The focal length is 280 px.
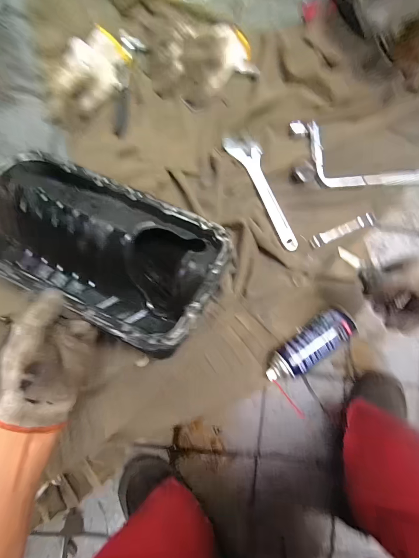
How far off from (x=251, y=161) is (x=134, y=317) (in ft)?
1.215

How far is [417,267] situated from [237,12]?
0.589 metres

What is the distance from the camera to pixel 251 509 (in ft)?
1.684

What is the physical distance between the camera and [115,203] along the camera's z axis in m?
0.440

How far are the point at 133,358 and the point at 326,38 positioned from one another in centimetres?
72.0

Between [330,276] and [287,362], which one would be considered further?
[330,276]

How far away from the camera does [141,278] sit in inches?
19.14

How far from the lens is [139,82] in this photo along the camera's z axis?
0.522 metres

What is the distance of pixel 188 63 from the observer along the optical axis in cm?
53.3

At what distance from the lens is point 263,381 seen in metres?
0.534

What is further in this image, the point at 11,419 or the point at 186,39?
the point at 186,39

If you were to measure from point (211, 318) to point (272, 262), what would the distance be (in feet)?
0.530

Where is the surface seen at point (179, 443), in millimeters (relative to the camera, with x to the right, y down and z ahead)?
(-54, 297, 511)

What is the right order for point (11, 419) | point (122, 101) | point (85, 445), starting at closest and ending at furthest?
point (11, 419), point (85, 445), point (122, 101)

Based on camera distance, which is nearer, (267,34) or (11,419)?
(11,419)

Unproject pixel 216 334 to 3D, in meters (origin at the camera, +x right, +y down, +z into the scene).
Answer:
(0.013, 0.103, 0.518)

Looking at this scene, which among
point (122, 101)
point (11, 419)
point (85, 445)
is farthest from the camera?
point (122, 101)

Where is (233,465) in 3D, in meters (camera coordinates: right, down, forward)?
(0.044, 0.342, 0.517)

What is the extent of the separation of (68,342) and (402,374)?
0.617m

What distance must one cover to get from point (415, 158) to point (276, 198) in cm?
30.9

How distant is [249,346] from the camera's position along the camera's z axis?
21.30 inches

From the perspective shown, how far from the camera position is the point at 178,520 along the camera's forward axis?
37.5 cm

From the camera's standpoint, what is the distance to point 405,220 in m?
0.584
